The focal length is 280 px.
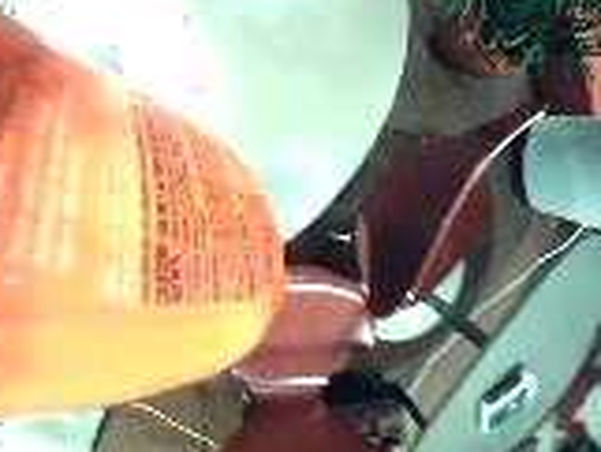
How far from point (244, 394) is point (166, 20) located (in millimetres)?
1692

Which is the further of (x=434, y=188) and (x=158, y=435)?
(x=158, y=435)

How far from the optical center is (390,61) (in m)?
0.339

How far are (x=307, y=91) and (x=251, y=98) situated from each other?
6.9 cm

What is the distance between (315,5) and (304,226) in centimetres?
28.3

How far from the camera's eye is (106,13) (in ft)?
0.739

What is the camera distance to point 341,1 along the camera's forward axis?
305mm

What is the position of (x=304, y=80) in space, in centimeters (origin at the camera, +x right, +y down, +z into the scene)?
(1.1, -17.5, 31.8)

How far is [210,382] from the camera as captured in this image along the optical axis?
1.335m

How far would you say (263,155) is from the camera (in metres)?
0.326

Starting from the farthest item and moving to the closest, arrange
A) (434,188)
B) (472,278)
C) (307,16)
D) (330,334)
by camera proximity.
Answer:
(472,278) → (330,334) → (434,188) → (307,16)

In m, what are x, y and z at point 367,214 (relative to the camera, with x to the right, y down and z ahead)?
(0.175, -0.028, 0.737)

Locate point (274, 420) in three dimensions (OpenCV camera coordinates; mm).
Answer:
(-47, 576, 737)

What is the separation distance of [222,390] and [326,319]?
3.062 ft

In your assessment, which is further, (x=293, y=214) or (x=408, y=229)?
(x=408, y=229)

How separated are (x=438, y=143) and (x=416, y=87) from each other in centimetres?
82.1

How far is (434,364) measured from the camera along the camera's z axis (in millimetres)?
2025

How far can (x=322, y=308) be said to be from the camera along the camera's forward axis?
0.844 m

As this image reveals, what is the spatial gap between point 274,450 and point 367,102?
2.319 ft

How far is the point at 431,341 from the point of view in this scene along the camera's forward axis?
1.943m

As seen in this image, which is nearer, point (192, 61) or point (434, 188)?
point (192, 61)

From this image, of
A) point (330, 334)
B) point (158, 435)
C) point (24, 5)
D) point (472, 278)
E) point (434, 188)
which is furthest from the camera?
point (472, 278)

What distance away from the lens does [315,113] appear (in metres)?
0.331
